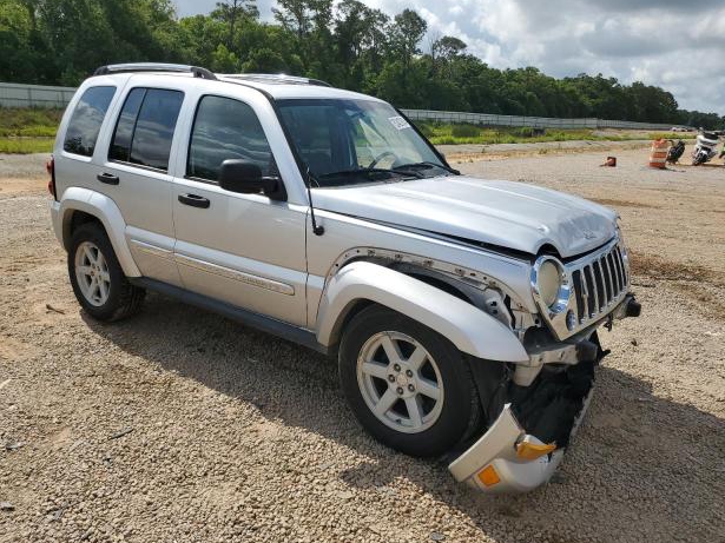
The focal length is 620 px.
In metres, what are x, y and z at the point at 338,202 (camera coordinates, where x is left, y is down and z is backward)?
(0.13, -0.39, -3.49)

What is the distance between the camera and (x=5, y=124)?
117 feet

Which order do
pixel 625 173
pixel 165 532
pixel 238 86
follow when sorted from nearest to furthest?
1. pixel 165 532
2. pixel 238 86
3. pixel 625 173

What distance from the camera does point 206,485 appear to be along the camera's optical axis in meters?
3.09

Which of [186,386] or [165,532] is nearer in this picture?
[165,532]

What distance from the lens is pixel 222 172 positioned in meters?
3.45

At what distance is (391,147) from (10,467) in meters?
3.02

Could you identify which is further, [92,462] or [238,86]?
[238,86]

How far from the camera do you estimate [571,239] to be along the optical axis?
3.25 meters

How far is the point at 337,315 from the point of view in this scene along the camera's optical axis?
3.40m

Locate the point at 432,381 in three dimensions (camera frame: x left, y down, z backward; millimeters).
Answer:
(-360, 568, -3220)

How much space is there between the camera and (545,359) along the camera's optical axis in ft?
9.44

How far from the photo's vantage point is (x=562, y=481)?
3.24 meters

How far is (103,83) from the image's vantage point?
4.98 m

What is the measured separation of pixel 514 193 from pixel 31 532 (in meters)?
3.14

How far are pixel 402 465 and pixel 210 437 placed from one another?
1.11 metres

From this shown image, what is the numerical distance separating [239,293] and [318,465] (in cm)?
129

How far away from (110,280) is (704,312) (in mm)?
5386

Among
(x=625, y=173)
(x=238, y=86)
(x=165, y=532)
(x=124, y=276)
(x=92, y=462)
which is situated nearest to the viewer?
(x=165, y=532)

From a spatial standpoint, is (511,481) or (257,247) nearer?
(511,481)

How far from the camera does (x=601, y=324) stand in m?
3.48

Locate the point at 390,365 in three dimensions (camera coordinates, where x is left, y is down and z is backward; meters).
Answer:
(-0.15, 0.50, -3.29)

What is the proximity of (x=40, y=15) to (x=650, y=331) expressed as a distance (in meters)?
71.7
